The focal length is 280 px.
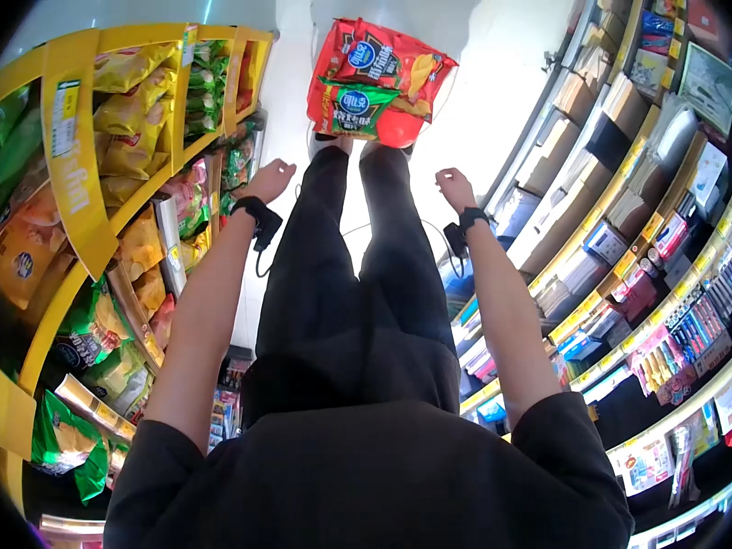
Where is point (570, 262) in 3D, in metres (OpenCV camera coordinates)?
(0.719, -0.039, 0.797)

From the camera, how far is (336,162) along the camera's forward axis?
95.7 centimetres

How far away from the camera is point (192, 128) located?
0.59 metres

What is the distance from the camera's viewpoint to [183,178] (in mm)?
630

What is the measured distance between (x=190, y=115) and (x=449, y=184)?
71.0cm

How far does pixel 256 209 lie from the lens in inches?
16.25

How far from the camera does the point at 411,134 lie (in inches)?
24.98

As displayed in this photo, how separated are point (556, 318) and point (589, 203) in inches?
18.57

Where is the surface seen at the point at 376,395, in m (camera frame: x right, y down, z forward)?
(0.014, 0.164, 0.356)

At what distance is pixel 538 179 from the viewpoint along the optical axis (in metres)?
0.98

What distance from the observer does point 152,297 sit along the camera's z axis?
0.56 meters

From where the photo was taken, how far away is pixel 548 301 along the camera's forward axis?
892mm

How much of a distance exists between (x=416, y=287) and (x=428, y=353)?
0.457 feet

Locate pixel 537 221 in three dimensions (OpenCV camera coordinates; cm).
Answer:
(67.1, -20.5, 93.7)

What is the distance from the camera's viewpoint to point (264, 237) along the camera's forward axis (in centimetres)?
44.6
